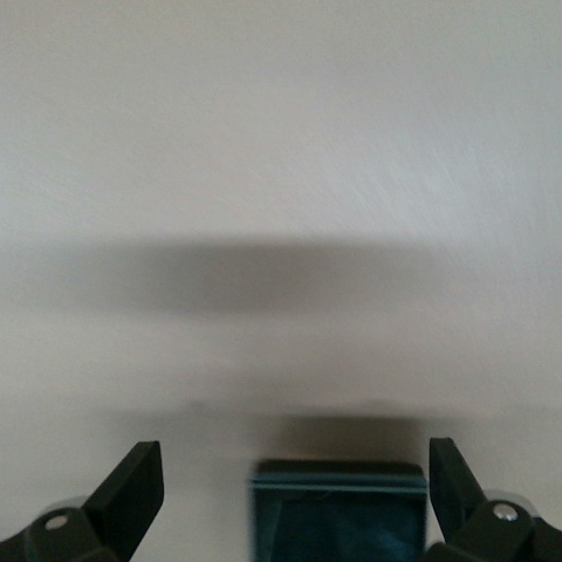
How far do the arm's fingertips sit from the dark phone? Report lengths in inches. Round it.
2
